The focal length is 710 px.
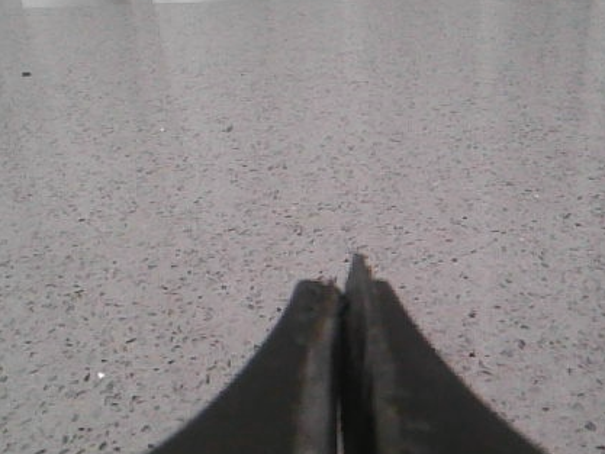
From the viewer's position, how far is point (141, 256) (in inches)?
11.25

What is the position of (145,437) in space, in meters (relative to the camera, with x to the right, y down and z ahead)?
(-0.042, 0.057, 0.204)

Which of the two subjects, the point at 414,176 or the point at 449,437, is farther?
the point at 414,176

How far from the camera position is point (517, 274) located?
255 millimetres

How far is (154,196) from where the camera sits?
33.0 cm

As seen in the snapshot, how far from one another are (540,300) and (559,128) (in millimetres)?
154

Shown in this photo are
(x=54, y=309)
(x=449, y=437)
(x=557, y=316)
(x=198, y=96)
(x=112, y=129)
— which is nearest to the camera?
(x=449, y=437)

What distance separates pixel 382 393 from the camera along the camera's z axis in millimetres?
85

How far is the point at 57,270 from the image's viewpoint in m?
0.281

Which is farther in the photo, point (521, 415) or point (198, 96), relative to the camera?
point (198, 96)

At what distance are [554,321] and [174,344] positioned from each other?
123mm

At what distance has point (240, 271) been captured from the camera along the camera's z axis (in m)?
0.270

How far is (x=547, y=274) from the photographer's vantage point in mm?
253

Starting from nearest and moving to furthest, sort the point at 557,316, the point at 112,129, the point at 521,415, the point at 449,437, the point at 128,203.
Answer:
the point at 449,437
the point at 521,415
the point at 557,316
the point at 128,203
the point at 112,129

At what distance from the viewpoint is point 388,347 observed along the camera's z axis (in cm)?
9.4

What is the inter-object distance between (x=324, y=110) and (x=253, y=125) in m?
0.043

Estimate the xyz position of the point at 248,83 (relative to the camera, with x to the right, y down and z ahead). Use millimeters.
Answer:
(-35, -94, 463)

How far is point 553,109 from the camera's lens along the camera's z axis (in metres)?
0.387

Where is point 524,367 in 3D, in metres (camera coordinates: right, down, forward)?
(0.067, 0.042, 0.214)

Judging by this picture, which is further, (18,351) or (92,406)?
(18,351)

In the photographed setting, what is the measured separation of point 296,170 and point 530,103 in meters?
0.149

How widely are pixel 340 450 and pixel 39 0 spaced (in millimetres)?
687
